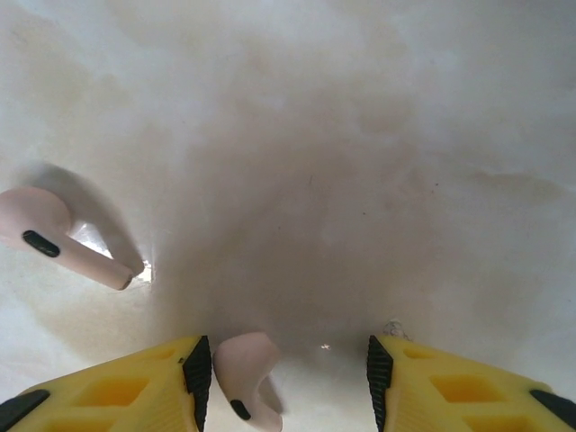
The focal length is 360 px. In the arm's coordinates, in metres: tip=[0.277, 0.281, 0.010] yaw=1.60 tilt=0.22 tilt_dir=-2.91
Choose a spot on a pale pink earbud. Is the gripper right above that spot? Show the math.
Pale pink earbud: at (34, 216)
Spot straight below the gripper: (290, 351)
Offset right in the image ≈ -0.054 m
Offset up in the image ≈ 0.040 m
Image right, in the arm's axes = (cos(yaw), sin(yaw)) = (cos(1.60), sin(1.60)) = (-0.029, 1.000)
Image up, in the arm's axes = (-sin(yaw), cos(yaw)) = (-1.000, -0.029)
Move = offset right · image right + offset up · image up = -0.054 · (-0.029, 1.000) + 0.040 · (-1.000, -0.029) = (-0.038, -0.055) m
Goal = tip + move = (0.277, 0.281) + (-0.038, -0.055) = (0.239, 0.226) m
Distance to move = √((-0.038)² + (-0.055)²) = 0.067 m
Lined up (within 0.02 m)? 0.067 ≥ 0.02, so no
